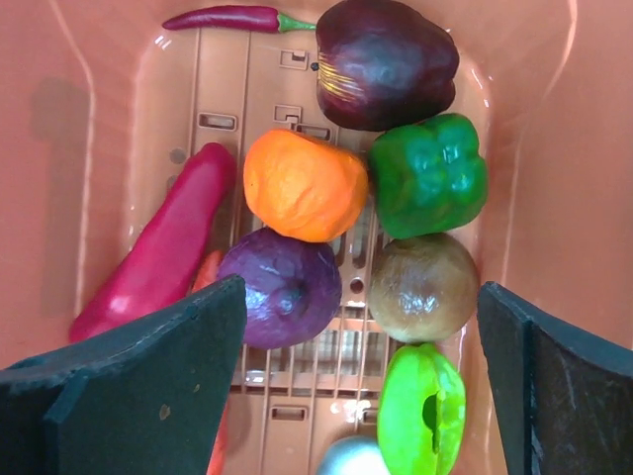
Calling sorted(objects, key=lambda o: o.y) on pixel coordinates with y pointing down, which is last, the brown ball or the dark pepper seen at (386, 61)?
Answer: The brown ball.
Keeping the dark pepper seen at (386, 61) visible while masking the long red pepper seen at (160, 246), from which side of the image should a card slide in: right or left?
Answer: Left.
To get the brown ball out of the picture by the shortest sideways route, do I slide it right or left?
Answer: Right.
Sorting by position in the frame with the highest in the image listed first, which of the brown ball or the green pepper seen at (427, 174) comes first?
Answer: The green pepper.
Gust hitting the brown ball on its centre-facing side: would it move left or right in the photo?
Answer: Right.
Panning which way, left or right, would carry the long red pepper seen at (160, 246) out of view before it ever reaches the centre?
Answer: Right.
